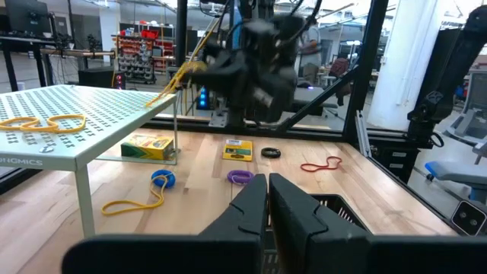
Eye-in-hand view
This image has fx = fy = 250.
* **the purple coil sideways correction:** Left: 24 millimeters.
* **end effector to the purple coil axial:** 349 millimeters.
